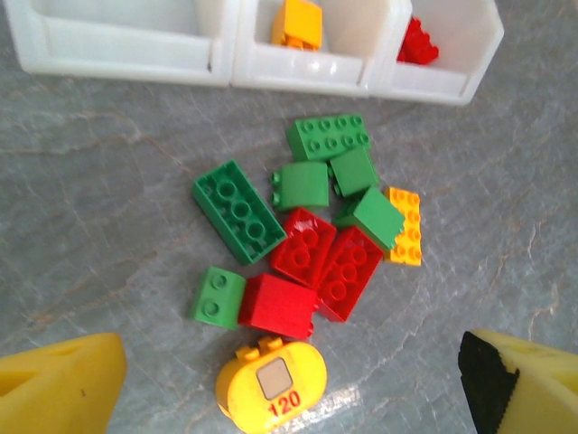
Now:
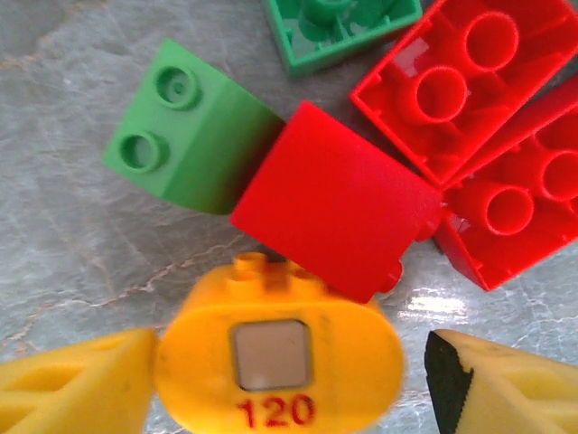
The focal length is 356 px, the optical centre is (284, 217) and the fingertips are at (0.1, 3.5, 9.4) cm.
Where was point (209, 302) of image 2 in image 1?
[242, 366]
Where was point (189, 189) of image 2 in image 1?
[228, 319]
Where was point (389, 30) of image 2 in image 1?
[279, 243]
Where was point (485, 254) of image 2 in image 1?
[338, 309]
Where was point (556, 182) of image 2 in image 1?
[347, 275]
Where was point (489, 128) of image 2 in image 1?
[320, 264]
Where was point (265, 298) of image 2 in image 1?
[266, 354]
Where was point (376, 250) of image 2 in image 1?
[301, 318]
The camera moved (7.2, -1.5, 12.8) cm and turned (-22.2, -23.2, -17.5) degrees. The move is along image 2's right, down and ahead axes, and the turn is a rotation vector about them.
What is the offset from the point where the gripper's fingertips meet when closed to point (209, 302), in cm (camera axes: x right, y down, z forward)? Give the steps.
Same point in image 1: (242, 366)
Lens distortion: small
Without the rotation = (242, 366) rotated by (22.2, 23.2, 17.5) degrees = (366, 225)
Shift in x = 366 − 209 = 157 px
Pixels from centre = 366 − 284 = 82 px
Depth = (focal length × move right − pixels from centre × move ahead) ÷ shift = (356 × 7.2 − 82 × 12.8) ÷ 157 = (2563.2 − 1049.6) ÷ 157 = 1513.6 ÷ 157 = 9.6 cm
Right of the camera = (x − centre x) × depth ÷ focal length = (209 − 284) × 9.6 ÷ 356 = -2.0 cm
Down from the camera = (y − centre y) × depth ÷ focal length = (302 − 217) × 9.6 ÷ 356 = 2.3 cm
Offset = (right, down, depth) − fingertips = (-2.0, 2.3, 9.6) − (0.1, 3.5, 9.4) = (-2.1, -1.2, 0.2) cm
Between the fingers? maybe
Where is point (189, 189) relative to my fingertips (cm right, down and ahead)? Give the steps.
Same point in image 1: (228, 319)
Lens distortion: small
Without the rotation = (228, 319) rotated by (22.2, 23.2, 17.5) degrees = (367, 180)
Shift in x = 367 − 189 = 178 px
Pixels from centre = 367 − 284 = 83 px
Depth = (focal length × move right − pixels from centre × move ahead) ÷ shift = (356 × 7.2 − 83 × 12.8) ÷ 178 = (2563.2 − 1062.4) ÷ 178 = 1500.8 ÷ 178 = 8.4 cm
Right of the camera = (x − centre x) × depth ÷ focal length = (189 − 284) × 8.4 ÷ 356 = -2.2 cm
Down from the camera = (y − centre y) × depth ÷ focal length = (189 − 217) × 8.4 ÷ 356 = -0.7 cm
Offset = (right, down, depth) − fingertips = (-2.2, -0.7, 8.4) − (0.1, 3.5, 9.4) = (-2.3, -4.2, -1.0) cm
Between the fingers? no
